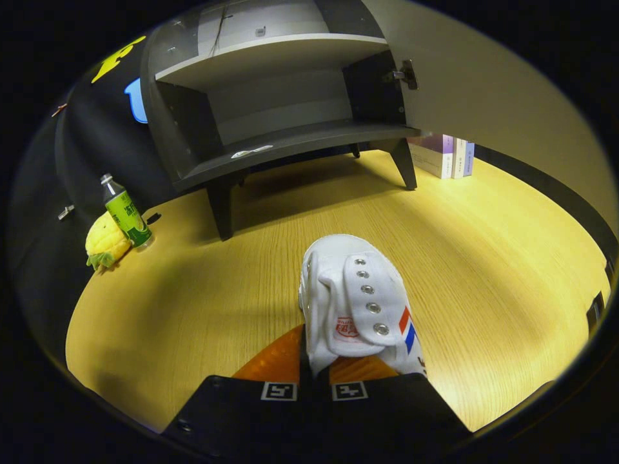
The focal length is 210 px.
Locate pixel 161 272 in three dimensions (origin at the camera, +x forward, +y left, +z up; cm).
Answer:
(26.4, 23.0, -6.8)

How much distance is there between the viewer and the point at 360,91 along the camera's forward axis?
0.34 m

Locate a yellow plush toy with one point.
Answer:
(106, 243)

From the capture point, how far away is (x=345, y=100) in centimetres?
42.3

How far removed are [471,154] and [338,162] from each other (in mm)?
310

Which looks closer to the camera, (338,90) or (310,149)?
(310,149)

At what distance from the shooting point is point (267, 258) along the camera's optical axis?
24.6 cm

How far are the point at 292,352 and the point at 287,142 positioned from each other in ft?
0.83

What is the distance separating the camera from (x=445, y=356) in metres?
0.11

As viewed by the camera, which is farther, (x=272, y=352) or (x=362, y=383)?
(x=272, y=352)

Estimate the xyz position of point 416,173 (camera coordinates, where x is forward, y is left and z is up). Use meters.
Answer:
(0.371, -0.212, 0.139)

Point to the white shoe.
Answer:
(354, 299)

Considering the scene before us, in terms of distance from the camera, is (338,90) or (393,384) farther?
(338,90)

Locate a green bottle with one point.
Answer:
(125, 212)

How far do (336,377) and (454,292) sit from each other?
0.489 feet

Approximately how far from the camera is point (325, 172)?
1.426ft

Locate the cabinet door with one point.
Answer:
(480, 84)

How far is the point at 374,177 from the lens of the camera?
378 mm

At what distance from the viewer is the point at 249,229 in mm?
307

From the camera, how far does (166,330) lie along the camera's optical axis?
174 mm

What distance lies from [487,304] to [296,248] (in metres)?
0.22
